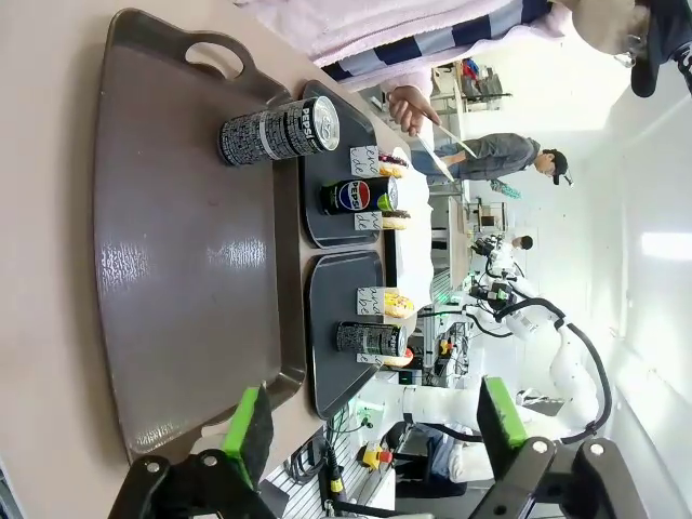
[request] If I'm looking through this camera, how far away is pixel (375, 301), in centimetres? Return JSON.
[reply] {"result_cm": 69.8}
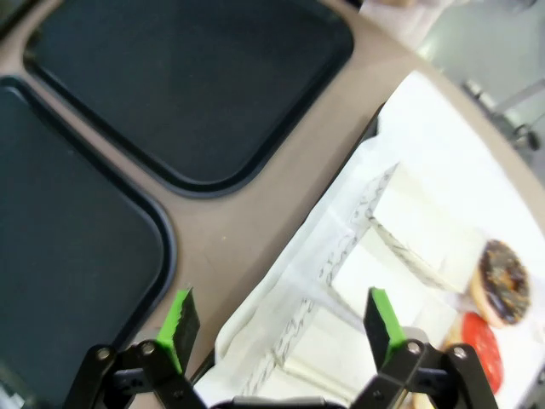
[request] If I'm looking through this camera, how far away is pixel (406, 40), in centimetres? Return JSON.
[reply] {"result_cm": 30.7}
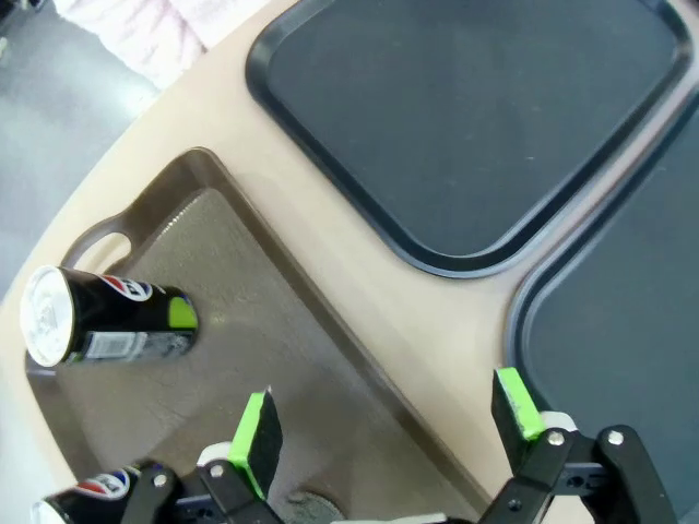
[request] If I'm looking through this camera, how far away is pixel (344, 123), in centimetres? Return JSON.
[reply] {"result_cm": 24.6}
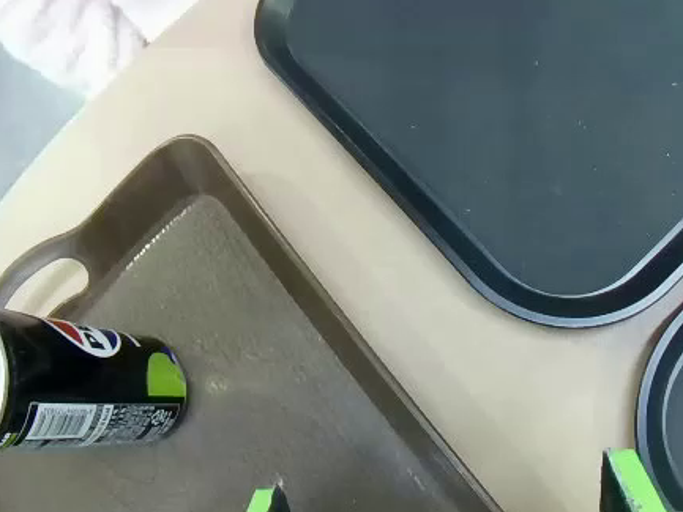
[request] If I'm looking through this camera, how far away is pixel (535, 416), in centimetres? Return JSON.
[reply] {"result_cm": 21.4}
